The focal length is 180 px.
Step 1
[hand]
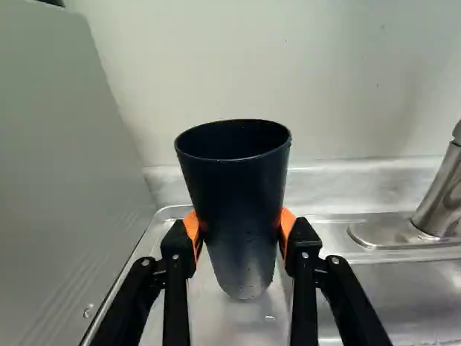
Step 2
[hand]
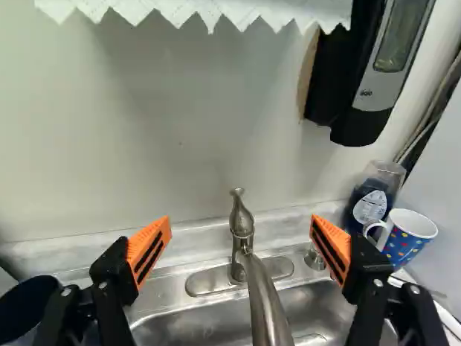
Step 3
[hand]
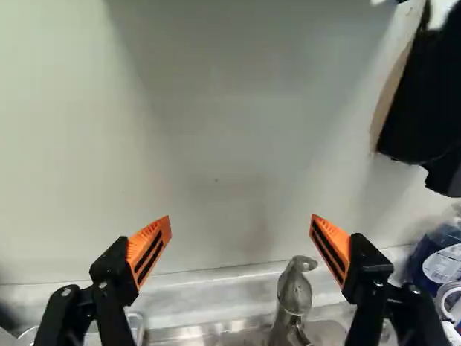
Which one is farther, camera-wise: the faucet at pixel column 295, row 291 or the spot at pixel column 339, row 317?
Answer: The spot at pixel column 339, row 317
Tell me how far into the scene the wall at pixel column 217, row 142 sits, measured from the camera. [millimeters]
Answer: About 243 mm
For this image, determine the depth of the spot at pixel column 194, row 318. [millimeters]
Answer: About 360 mm
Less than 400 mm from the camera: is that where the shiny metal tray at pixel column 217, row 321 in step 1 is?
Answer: Yes
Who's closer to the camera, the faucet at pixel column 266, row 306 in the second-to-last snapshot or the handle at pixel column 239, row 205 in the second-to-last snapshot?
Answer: The faucet
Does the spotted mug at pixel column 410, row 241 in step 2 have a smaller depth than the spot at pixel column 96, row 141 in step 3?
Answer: No
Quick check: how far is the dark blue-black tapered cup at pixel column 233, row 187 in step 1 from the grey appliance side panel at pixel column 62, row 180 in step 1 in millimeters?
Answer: About 181 mm
